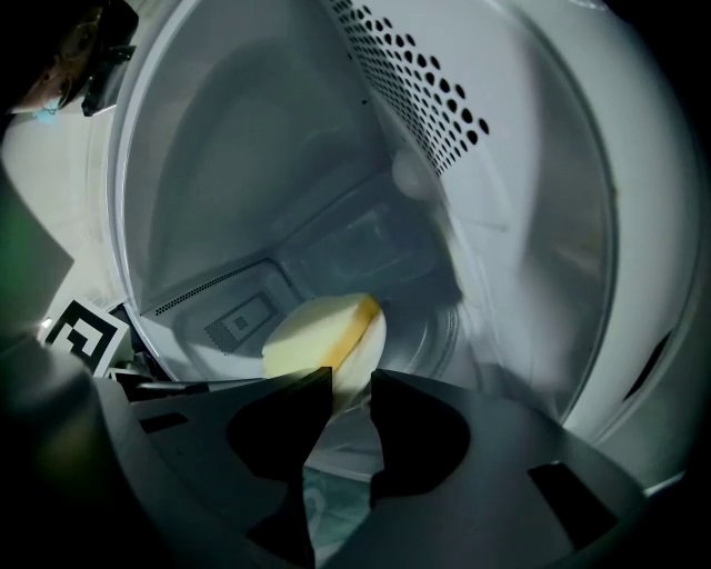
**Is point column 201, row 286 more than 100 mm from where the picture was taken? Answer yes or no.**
yes

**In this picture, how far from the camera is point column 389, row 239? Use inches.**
10.5 in

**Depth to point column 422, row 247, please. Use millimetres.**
251 mm

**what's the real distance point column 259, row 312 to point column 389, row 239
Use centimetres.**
26.7 cm

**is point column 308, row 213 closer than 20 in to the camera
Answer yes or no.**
yes

